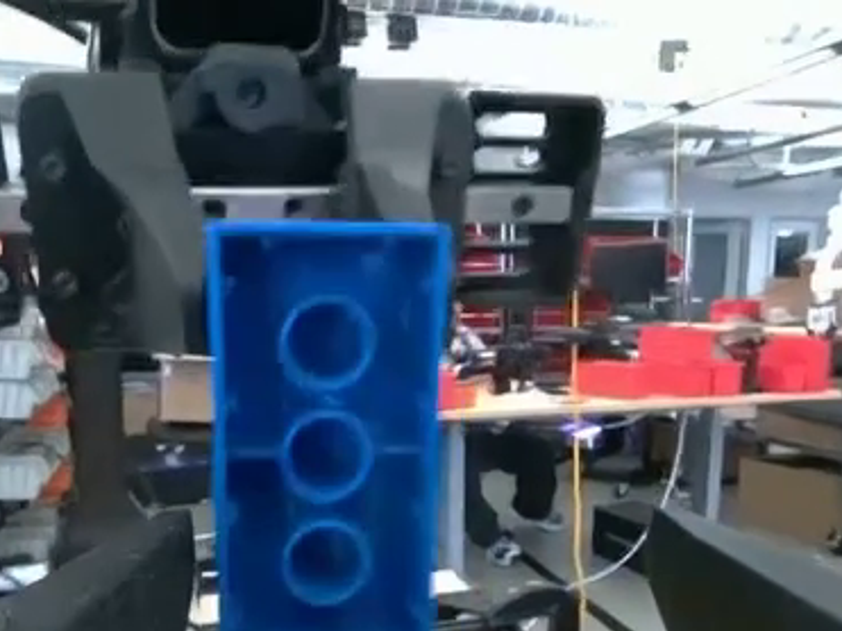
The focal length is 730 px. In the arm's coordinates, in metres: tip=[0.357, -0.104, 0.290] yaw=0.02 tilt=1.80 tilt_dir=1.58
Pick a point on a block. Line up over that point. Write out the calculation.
Block: pixel (325, 443)
Going straight down, the gripper lands at: (420, 535)
Gap right in the image ≈ -0.014 m
Gap up in the image ≈ 0.002 m
Image right, in the arm's axes = (cos(yaw), sin(yaw)) = (cos(0.02), sin(0.02)) = (1.000, 0.020)
Image up, in the arm's axes = (-sin(yaw), cos(yaw)) = (-0.020, 1.000)
Move = gap right × image right + gap up × image up = -0.014 × (1.000, 0.020) + 0.002 × (-0.020, 1.000) = (-0.014, 0.002) m
Goal = tip + move = (0.357, -0.104) + (-0.014, 0.002) = (0.343, -0.102) m
Distance to move = √((-0.014)² + 0.002²) = 0.014 m
Lined up already (within 0.02 m)? 0.014 < 0.02, so yes
